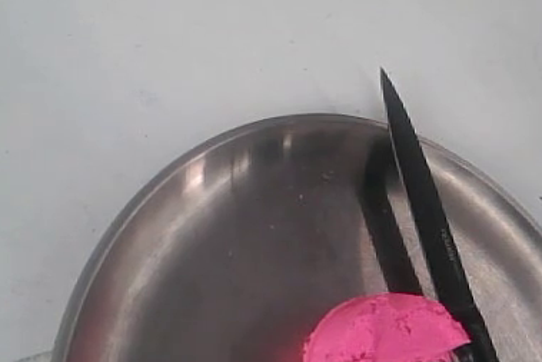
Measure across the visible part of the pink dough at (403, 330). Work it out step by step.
Actual span ~ 6.0 cm
Opposite edges: (307, 340), (459, 325)
Span in the image = sqrt((459 - 307)**2 + (340 - 325)**2) = 153 px
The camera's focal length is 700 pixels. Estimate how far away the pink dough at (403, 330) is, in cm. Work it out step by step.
Depth = focal length * actual span / span in the image = 700 * 6.0 / 153 = 27.5 cm
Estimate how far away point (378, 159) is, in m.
0.320
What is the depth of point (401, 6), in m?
0.390
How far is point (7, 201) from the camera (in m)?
0.233
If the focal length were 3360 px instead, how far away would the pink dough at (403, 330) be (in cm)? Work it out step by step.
Depth = focal length * actual span / span in the image = 3360 * 6.0 / 153 = 131.8 cm
